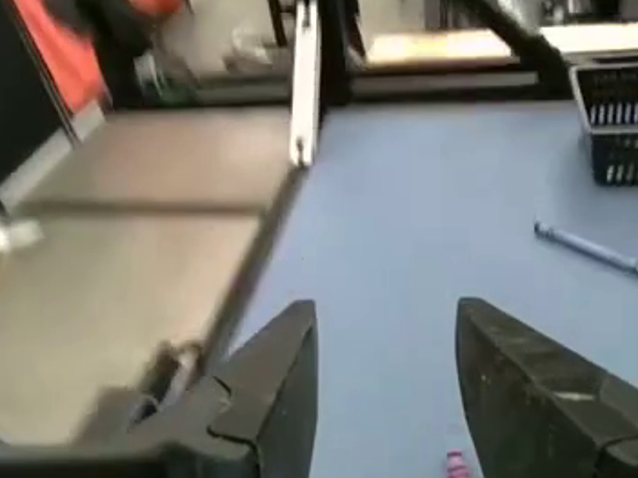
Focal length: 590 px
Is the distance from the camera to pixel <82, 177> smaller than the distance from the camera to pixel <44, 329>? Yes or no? No.
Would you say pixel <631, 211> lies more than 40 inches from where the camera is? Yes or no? No.
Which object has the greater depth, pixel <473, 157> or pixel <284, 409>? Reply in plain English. I'd go with pixel <473, 157>.
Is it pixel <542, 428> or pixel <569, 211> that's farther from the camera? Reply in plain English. Pixel <569, 211>, it's more distant.
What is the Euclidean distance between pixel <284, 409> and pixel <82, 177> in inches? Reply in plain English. Roughly 97.1 inches in a straight line.
